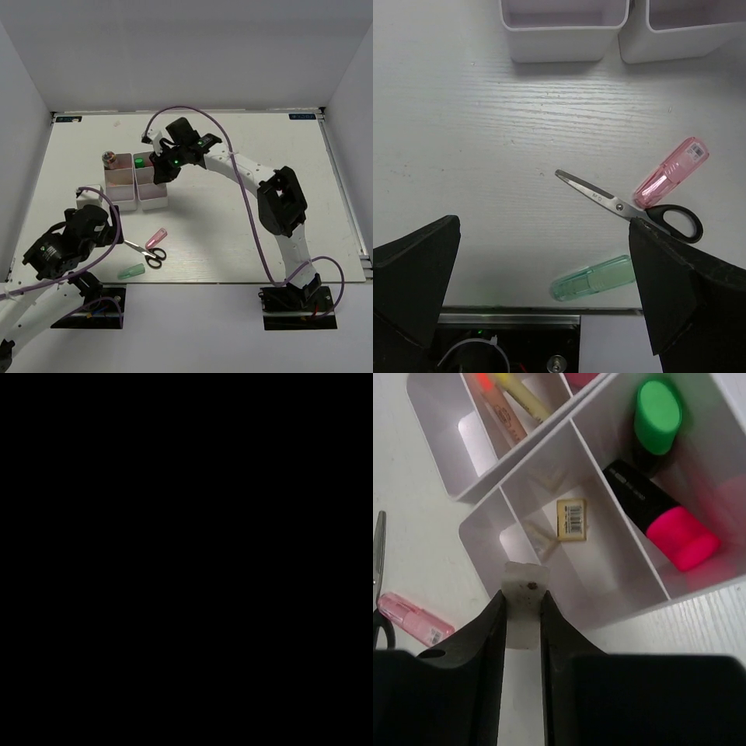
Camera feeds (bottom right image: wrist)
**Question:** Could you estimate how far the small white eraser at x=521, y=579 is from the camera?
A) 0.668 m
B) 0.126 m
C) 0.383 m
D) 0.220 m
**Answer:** B

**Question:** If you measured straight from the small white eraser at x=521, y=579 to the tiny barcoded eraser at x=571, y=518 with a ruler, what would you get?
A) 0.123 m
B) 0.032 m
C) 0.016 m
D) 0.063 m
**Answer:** A

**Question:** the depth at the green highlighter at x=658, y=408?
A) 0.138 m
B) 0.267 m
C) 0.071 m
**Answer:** A

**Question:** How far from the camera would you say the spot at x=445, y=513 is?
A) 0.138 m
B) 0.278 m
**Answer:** B

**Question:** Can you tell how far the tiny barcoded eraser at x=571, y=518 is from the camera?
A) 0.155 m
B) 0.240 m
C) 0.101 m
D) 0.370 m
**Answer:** B

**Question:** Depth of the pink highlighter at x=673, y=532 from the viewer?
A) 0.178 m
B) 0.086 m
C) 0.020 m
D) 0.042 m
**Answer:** A

